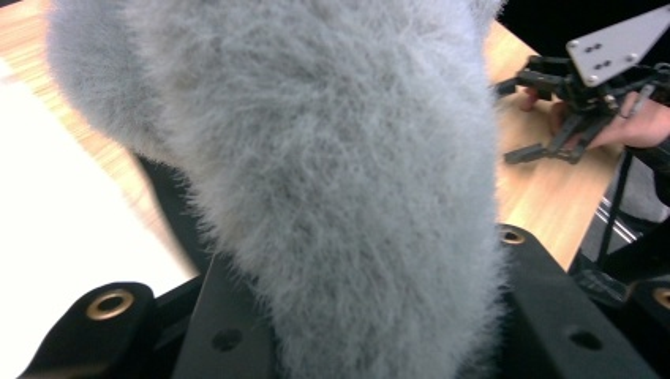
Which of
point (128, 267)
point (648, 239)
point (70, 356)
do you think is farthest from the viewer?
point (648, 239)

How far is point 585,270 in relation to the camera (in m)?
0.479

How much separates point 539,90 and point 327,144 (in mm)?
441

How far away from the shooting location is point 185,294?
3.06 inches

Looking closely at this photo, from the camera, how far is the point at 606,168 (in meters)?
0.449

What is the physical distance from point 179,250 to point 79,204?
9.0cm

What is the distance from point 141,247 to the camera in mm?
276

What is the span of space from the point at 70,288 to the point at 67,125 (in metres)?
0.149

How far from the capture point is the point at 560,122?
429 mm

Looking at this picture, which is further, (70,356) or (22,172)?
(22,172)

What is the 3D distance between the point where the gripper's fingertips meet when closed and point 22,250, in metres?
0.286

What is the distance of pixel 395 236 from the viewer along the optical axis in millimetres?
55

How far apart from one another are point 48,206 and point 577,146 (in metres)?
0.502

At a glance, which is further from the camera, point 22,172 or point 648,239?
point 648,239

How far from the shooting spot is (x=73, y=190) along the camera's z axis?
11.15 inches

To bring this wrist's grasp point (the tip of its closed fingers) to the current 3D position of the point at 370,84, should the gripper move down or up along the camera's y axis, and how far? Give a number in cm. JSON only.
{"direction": "up", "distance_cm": 1.9}

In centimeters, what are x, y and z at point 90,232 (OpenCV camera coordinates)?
(-19.5, 3.4, 27.2)

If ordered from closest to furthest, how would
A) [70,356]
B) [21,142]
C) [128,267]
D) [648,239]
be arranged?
[70,356], [128,267], [21,142], [648,239]

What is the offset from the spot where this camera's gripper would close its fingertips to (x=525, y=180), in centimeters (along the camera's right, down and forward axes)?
(21.5, -1.3, 29.2)

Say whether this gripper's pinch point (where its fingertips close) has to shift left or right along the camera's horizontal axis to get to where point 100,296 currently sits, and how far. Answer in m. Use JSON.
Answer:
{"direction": "left", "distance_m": 0.055}

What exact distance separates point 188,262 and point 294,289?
0.251 m

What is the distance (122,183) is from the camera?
0.296 m

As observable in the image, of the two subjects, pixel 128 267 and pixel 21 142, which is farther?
pixel 21 142

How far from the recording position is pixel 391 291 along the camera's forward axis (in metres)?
0.055

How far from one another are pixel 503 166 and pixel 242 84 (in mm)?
410

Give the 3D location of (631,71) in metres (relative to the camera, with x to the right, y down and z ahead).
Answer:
(0.288, -0.115, 0.331)

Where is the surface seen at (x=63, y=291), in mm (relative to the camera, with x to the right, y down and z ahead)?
(-199, 75, 250)
